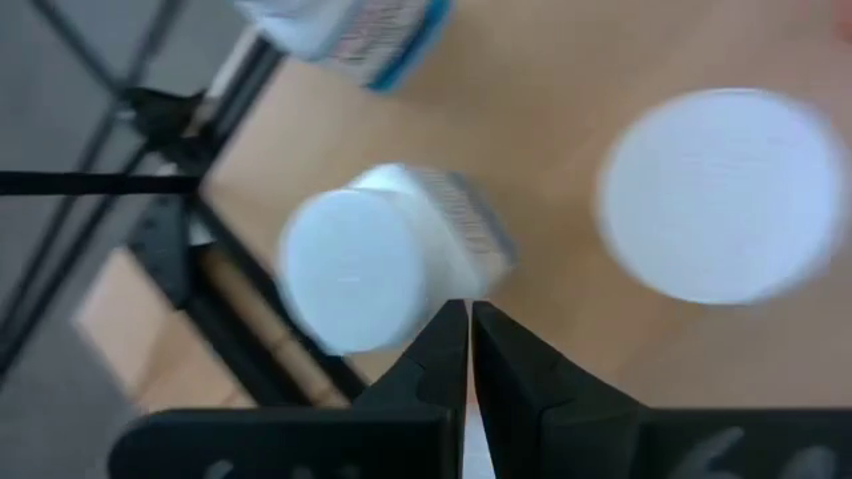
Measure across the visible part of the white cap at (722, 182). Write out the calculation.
True size ≈ 4.4 cm
Opposite edges: (722, 89), (722, 302)
Size in the image = 302 − 89 = 213 px
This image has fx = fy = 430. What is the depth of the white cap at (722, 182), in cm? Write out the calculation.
Distance = focal length × true size / size in the image = 430 × 4.4 / 213 = 8.9 cm
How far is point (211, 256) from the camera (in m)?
0.275
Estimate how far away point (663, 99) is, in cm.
14.8
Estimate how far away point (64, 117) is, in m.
1.468
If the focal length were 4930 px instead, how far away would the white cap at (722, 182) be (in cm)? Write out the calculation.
Distance = focal length × true size / size in the image = 4930 × 4.4 / 213 = 101.8 cm
